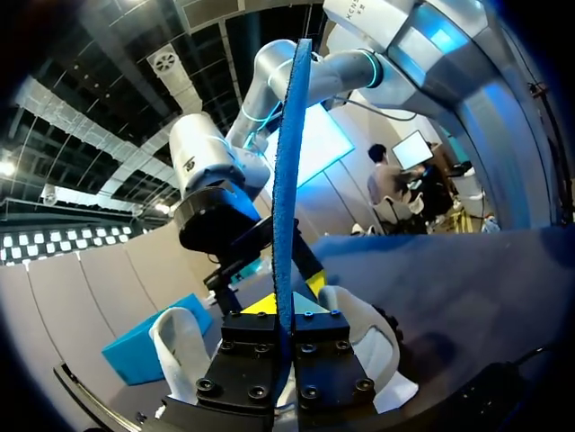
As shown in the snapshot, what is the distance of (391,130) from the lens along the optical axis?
225.6 cm

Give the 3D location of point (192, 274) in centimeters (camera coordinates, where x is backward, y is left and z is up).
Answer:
(-248.2, 137.2, -78.7)

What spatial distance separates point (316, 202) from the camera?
6.945 ft

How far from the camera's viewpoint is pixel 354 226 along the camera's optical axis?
76.58 inches

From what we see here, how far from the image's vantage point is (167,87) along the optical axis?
270.4 centimetres

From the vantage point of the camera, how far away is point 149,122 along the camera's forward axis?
3.25 m

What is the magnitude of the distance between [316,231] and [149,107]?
4.43m

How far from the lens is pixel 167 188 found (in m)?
5.69

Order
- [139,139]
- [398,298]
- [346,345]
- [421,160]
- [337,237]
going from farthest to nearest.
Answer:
[139,139] > [421,160] > [337,237] > [398,298] > [346,345]

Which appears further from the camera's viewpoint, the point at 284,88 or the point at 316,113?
the point at 316,113

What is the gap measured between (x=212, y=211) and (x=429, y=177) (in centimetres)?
234.4

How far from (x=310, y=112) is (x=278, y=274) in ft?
6.39

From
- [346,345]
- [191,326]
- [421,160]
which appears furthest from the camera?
[421,160]

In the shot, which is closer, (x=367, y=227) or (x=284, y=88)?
(x=284, y=88)

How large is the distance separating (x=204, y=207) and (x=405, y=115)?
2953 mm

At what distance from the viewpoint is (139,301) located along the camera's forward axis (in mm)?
1677

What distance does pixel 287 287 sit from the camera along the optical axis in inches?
2.94

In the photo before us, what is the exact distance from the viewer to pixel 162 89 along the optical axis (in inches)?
107.48

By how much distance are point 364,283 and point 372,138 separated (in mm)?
2518

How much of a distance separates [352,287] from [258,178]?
0.28m

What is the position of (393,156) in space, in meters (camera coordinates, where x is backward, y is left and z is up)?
(-2.226, -1.496, 0.891)

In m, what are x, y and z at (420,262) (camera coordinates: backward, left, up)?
(-0.254, -0.225, -0.070)

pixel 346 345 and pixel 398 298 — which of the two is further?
pixel 398 298
